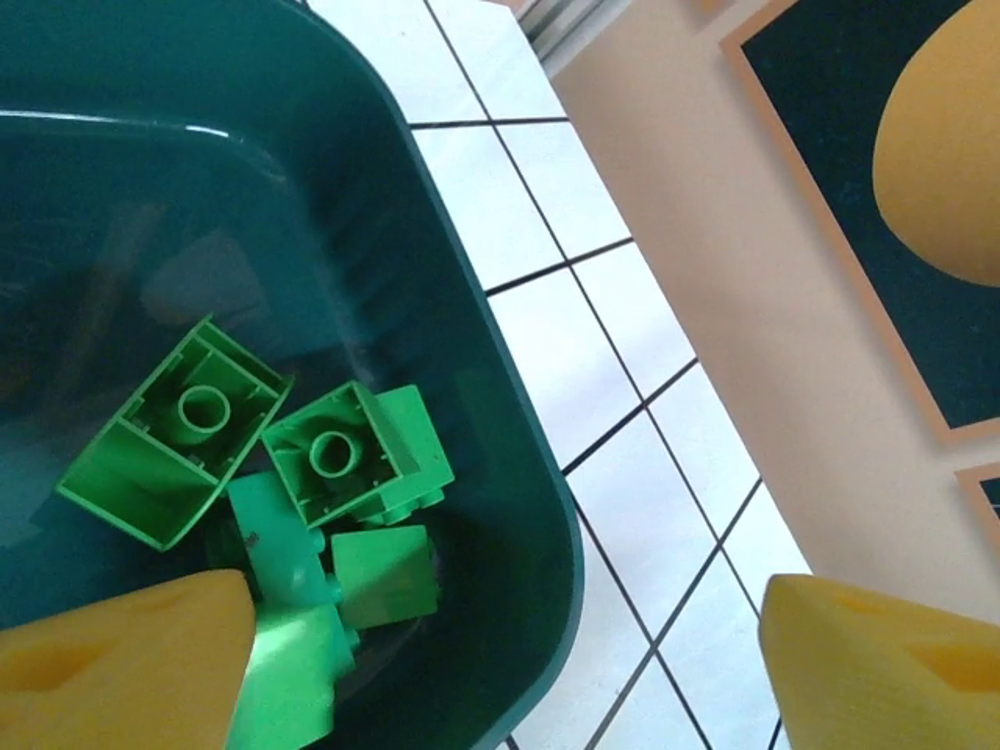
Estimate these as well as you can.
Input: Should the operator aim the camera further right or left to frame the teal bin @ x=210, y=157 in the middle?
Output: Left
Input: To centre the teal bin @ x=210, y=157, which direction would be counterproductive to pan, left or right?
Output: Right
